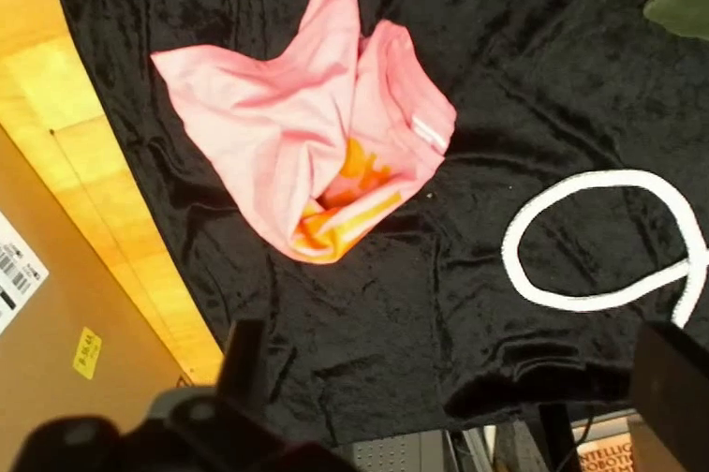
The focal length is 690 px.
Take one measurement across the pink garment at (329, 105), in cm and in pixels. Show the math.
Physical size ≈ 20.3 cm
Endpoints: (218, 172), (414, 55)
Apparent size = √((414 - 218)² + (172 - 55)²) = 228 px
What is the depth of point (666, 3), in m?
0.519
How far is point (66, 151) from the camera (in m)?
0.671
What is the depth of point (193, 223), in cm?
68.7
